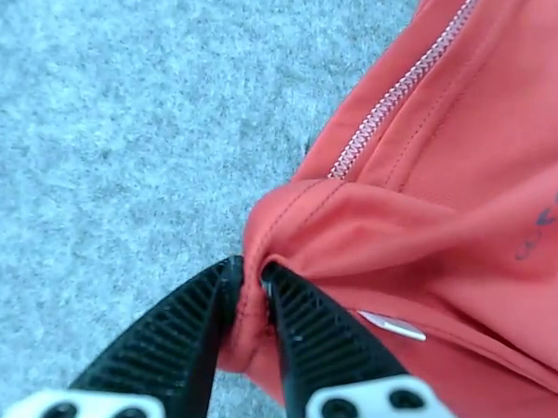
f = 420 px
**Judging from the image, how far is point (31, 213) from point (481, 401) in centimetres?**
16.7 cm

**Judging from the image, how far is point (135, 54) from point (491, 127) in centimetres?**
13.2 cm

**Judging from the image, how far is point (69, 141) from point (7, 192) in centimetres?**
2.7 cm

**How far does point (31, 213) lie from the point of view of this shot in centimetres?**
14.7 cm

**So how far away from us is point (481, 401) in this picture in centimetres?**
14.6 cm

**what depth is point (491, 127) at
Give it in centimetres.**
15.3 cm

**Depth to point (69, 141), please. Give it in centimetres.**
15.0 cm

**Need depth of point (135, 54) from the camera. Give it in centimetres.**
15.6 cm

